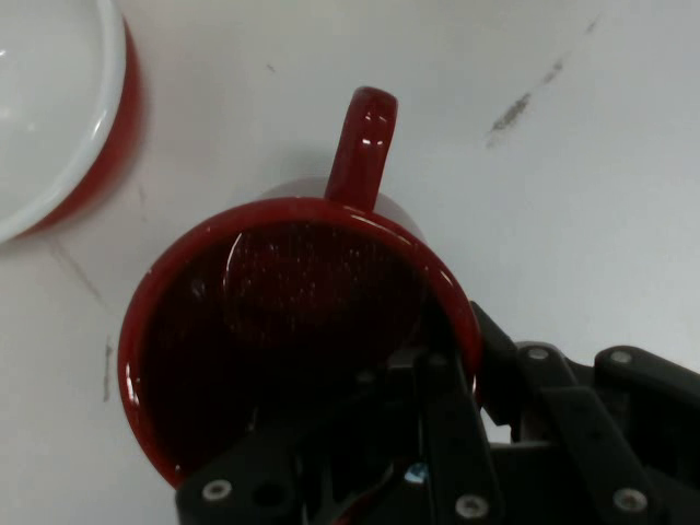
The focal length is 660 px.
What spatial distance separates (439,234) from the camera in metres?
0.285

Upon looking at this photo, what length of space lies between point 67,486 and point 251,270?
0.521 feet

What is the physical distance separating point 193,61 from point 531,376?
0.776 feet

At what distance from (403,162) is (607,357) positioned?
6.26 inches

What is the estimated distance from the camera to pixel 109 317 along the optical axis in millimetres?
306

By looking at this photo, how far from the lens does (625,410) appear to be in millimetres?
142

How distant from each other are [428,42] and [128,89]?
142 mm

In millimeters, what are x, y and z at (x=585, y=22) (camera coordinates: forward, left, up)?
(283, -99, 101)

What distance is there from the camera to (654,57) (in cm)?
27.7

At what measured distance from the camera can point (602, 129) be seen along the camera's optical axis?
0.278 metres

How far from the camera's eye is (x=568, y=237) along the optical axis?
0.906 ft

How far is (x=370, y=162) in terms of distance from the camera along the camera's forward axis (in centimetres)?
17.3

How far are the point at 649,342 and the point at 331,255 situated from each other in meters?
0.139

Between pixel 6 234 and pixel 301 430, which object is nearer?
pixel 301 430

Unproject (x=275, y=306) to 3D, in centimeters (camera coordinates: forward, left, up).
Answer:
(22.7, 2.6, -1.6)

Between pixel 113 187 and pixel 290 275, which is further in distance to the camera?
pixel 113 187

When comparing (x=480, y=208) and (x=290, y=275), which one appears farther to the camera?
(x=480, y=208)

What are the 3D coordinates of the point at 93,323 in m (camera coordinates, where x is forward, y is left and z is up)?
(0.307, 0.118, -0.028)

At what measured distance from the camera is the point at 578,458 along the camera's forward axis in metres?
0.102

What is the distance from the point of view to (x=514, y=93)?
0.935 feet

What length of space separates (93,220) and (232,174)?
7.0cm

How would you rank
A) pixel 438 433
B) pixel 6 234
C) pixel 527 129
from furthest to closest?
pixel 527 129 → pixel 6 234 → pixel 438 433

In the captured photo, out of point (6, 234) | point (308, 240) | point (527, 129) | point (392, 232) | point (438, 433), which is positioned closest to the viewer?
point (438, 433)
